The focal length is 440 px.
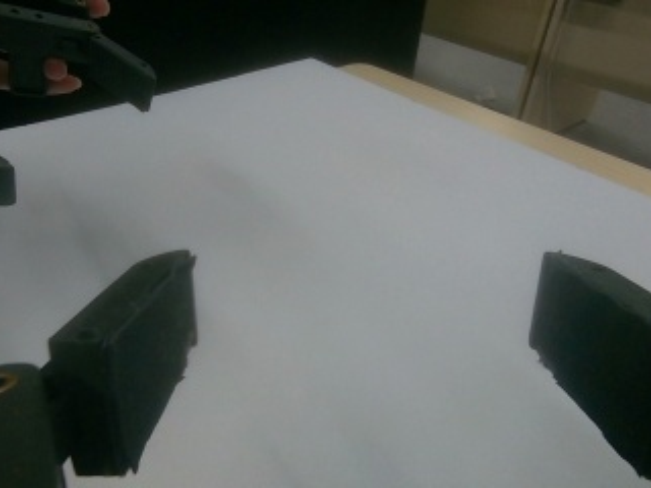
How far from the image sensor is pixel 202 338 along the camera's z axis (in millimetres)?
252

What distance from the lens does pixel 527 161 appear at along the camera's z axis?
419 mm

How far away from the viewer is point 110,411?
0.209 ft

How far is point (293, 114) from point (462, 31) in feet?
5.097

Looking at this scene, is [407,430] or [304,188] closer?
[407,430]

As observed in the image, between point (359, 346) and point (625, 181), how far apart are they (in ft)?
1.127

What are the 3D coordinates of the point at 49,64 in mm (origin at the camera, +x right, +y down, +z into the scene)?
(-148, -97, 235)

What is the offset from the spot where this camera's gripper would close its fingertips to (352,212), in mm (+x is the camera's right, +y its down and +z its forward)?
(13, -32, 240)

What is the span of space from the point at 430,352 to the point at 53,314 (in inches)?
8.76

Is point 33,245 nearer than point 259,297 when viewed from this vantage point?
No

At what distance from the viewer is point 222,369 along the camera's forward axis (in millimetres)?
235

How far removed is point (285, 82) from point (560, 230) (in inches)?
15.05

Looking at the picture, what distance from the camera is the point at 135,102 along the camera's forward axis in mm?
249

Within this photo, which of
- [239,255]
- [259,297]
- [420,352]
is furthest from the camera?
[239,255]

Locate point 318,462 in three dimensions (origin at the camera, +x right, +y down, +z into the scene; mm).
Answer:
(-3, 98, 197)

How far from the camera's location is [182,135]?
0.448m

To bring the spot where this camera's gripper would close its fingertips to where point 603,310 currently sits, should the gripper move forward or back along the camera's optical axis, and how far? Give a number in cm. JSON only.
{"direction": "back", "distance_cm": 3.4}

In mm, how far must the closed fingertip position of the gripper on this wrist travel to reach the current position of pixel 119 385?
63

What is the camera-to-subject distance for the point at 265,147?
43.2 centimetres

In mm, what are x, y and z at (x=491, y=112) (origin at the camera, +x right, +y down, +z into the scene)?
(205, -162, 546)

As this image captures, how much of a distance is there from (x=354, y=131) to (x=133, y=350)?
42.3 centimetres

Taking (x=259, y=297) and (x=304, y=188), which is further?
(x=304, y=188)

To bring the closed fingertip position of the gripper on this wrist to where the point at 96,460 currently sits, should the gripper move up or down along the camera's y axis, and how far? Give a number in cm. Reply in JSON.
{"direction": "down", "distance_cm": 2.6}

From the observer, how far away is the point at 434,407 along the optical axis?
220 millimetres

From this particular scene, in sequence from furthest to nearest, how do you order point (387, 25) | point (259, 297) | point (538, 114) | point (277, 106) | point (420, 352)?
point (538, 114)
point (387, 25)
point (277, 106)
point (259, 297)
point (420, 352)

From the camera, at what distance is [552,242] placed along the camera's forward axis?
1.066 ft

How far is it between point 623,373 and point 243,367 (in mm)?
193
